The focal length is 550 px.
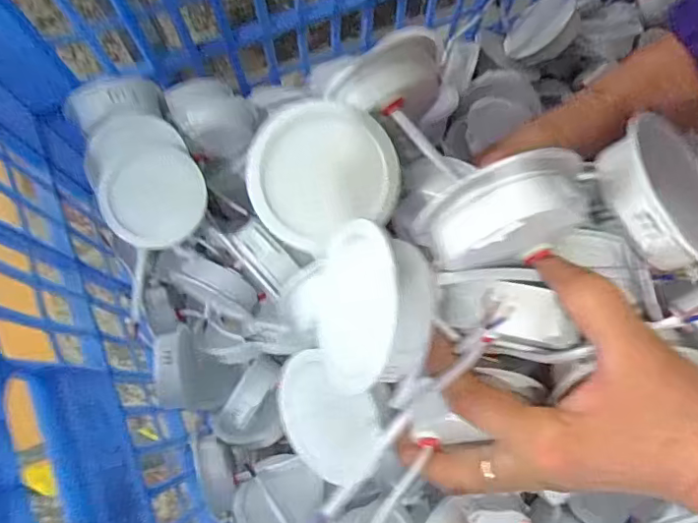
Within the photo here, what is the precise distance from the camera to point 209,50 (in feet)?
1.41

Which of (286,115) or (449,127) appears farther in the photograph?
(449,127)

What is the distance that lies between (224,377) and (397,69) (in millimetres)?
339

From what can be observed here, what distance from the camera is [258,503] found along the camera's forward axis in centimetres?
44.0

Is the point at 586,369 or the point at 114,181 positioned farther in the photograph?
the point at 114,181

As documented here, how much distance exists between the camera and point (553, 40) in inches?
19.38

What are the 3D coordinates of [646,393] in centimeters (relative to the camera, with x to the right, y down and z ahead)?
(11.4, 5.1, 21.2)

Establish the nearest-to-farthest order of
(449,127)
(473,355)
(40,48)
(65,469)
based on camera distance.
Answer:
(473,355) < (65,469) < (40,48) < (449,127)

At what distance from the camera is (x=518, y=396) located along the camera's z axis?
26.0 cm

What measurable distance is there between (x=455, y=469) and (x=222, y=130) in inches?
11.99

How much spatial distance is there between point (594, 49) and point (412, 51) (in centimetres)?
31.2

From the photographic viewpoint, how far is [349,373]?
227mm

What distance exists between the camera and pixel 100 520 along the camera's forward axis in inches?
11.67

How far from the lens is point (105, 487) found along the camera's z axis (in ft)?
1.02

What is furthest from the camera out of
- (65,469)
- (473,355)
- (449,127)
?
(449,127)

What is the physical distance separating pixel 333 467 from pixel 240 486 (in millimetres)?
197

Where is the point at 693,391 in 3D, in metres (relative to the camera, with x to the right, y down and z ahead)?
(0.131, 0.050, 0.210)

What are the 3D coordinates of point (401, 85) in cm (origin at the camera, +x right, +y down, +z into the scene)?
(2.6, -8.8, 27.7)

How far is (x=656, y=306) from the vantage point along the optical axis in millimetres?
263

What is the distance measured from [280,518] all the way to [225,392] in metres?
0.12

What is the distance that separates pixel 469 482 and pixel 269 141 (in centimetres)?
18.6

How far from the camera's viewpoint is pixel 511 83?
46.7 cm

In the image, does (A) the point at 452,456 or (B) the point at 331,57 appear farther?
(B) the point at 331,57
